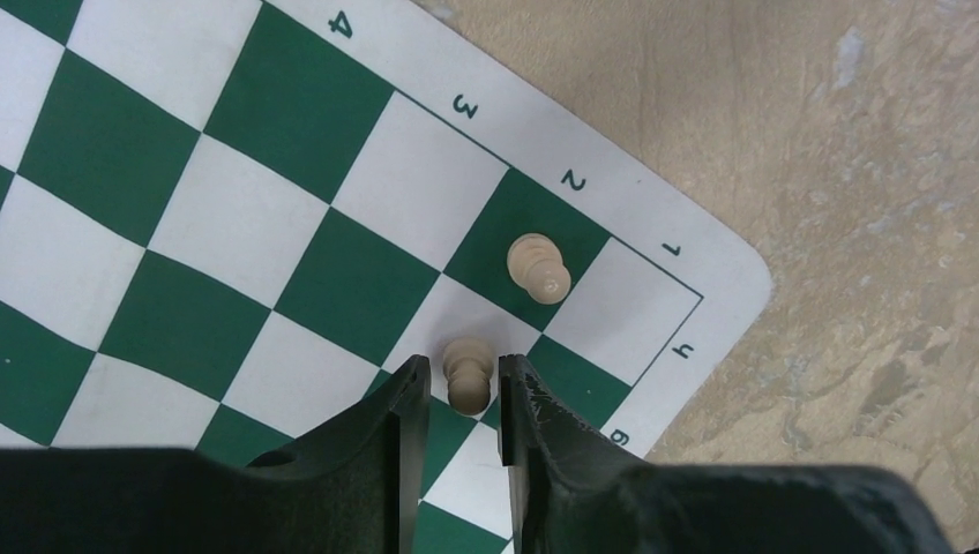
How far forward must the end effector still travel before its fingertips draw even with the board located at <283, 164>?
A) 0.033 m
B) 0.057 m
A
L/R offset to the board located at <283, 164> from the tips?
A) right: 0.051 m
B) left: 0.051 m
B
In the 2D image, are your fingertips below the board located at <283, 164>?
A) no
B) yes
B
